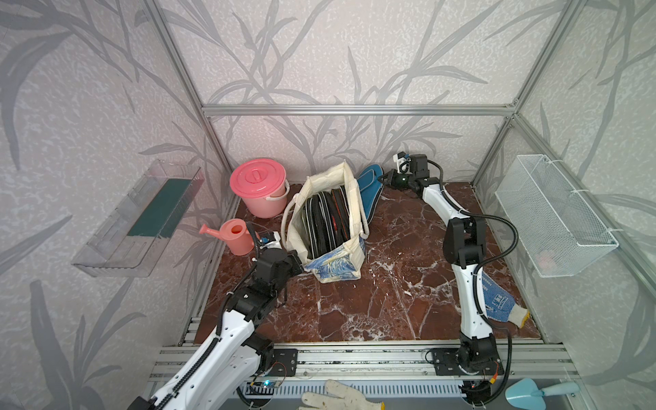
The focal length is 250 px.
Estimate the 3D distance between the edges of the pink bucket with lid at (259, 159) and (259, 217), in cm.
24.6
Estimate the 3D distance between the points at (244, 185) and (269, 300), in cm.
54.2
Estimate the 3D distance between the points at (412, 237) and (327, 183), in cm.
42.1
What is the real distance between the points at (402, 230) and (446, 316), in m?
0.360
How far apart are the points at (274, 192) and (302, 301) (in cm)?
41.2
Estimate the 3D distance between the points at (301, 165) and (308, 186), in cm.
34.9
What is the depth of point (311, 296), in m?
0.882
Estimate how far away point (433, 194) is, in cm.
76.8
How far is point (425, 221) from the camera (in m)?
1.088
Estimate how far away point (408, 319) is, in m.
0.832
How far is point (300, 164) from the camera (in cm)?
118.9
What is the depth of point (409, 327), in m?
0.817
